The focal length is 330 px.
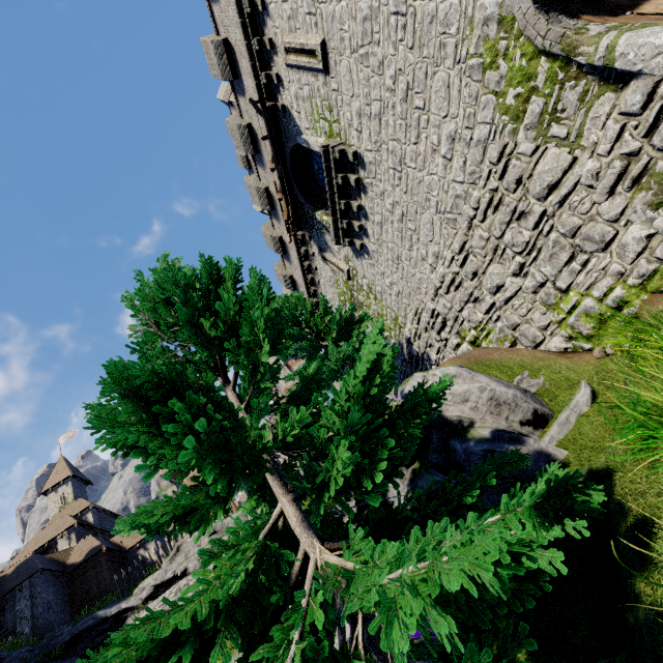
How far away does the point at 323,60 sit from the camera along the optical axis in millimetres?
10062

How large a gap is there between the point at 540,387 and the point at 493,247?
3717mm

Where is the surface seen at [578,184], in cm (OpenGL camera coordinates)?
(464, 275, -622)

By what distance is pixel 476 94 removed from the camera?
7152 millimetres

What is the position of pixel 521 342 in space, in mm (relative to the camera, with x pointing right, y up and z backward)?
(4919, -281, -8578)

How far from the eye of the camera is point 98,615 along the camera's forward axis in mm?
21078

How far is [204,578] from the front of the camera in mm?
2613

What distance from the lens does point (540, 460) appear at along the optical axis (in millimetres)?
5172

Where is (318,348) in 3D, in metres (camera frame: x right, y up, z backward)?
(-0.53, -0.70, -13.54)

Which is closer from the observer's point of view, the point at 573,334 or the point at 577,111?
the point at 577,111

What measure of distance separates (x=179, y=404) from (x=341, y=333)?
11.1m

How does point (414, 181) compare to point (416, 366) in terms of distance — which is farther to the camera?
point (416, 366)

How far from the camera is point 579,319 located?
695cm

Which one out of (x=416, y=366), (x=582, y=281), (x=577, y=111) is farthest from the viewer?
(x=416, y=366)

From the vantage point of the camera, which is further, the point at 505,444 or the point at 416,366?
the point at 416,366

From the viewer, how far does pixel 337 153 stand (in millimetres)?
11398

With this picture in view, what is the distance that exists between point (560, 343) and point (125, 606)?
2942 cm

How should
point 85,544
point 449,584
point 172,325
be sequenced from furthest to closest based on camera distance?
point 85,544 > point 172,325 > point 449,584

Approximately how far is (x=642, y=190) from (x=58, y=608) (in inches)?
1621

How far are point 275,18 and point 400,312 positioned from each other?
11.2 metres

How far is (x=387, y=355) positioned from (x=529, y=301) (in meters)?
6.45

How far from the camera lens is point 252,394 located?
12.7 ft

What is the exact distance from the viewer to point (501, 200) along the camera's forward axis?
7.71 metres
